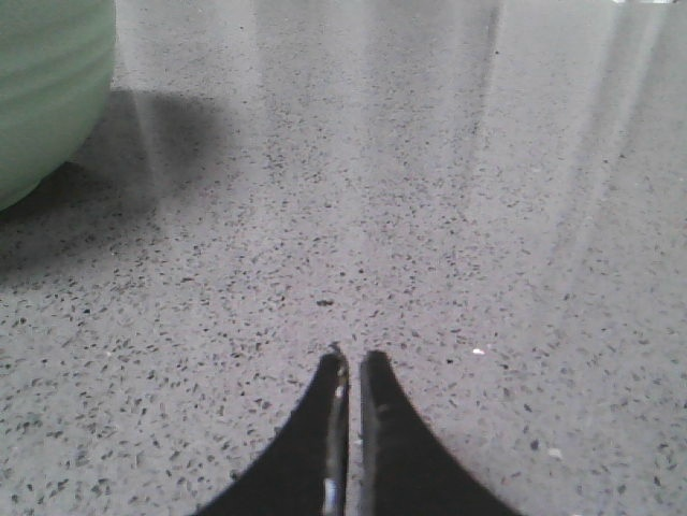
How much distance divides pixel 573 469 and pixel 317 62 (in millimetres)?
345

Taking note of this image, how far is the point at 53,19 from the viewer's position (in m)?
0.182

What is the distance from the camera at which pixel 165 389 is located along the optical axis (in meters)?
0.161

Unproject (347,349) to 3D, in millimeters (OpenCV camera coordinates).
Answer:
(0, 34, 174)

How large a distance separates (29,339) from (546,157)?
0.253 metres

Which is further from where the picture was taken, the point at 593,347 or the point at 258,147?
the point at 258,147

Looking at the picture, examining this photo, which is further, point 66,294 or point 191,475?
point 66,294

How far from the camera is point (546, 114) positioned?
0.331 meters

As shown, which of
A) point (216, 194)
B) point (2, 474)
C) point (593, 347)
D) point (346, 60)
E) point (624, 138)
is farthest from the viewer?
point (346, 60)

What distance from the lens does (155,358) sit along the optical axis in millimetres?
171

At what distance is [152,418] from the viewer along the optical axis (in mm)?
153

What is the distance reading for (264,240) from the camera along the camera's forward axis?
0.223 meters

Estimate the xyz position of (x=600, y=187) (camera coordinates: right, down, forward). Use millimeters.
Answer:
(124, -29, 259)

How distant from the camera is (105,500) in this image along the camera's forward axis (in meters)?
0.134

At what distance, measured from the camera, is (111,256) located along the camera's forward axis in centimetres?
21.4

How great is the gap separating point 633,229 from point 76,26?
0.782 feet

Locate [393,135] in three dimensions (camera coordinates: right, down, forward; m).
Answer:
(0.027, -0.065, 0.307)

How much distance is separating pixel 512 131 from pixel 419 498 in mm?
281

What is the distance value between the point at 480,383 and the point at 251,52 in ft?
1.159

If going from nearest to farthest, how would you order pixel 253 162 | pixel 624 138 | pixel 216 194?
pixel 216 194 → pixel 253 162 → pixel 624 138

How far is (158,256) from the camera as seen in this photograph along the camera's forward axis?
0.702 ft

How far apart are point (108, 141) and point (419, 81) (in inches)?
8.33

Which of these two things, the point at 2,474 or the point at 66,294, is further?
the point at 66,294
